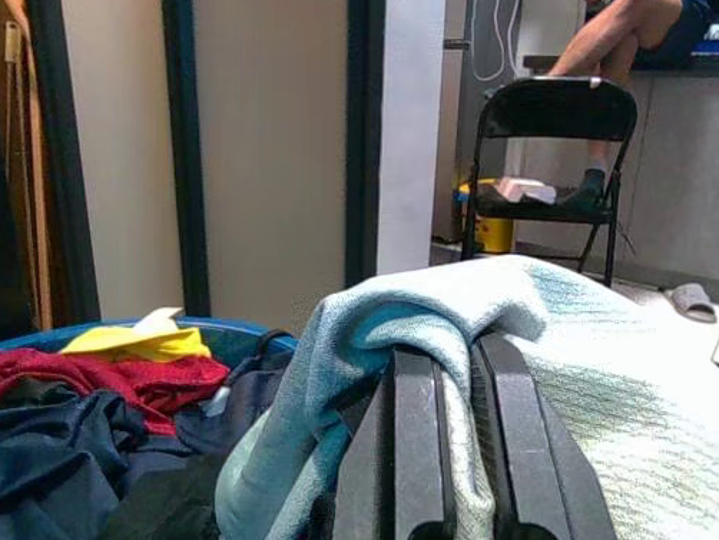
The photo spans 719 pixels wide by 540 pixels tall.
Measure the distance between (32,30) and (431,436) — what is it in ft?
2.614

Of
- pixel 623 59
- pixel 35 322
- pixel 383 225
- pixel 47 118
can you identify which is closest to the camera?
pixel 35 322

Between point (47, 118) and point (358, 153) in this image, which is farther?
point (358, 153)

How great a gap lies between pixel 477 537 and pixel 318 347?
4.3 centimetres

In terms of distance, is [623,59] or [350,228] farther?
[623,59]

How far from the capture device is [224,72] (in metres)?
1.009

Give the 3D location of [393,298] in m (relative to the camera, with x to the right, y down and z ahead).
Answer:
(0.006, 0.005, 0.100)

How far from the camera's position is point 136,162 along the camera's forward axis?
91.0 centimetres

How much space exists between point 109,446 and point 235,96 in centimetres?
81.5

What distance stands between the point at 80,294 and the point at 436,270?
790mm

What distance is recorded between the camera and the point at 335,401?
0.105 metres

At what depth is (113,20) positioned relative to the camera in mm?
835

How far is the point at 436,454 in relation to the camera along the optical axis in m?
0.075

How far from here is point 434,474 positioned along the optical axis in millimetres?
73

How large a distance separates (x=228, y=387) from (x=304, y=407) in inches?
13.60

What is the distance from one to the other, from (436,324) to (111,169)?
0.860 m

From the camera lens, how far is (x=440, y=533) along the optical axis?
69 mm

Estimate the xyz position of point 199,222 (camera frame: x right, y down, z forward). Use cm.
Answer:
(-28.8, -8.6, 105.5)

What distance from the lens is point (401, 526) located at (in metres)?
0.068

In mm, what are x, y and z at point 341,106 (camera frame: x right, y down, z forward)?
(-35, -314, 1111)

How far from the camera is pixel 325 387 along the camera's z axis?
0.338 ft

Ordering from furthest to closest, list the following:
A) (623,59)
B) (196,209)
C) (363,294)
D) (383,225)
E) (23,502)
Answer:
(623,59)
(383,225)
(196,209)
(23,502)
(363,294)

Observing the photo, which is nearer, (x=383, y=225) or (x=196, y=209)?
(x=196, y=209)
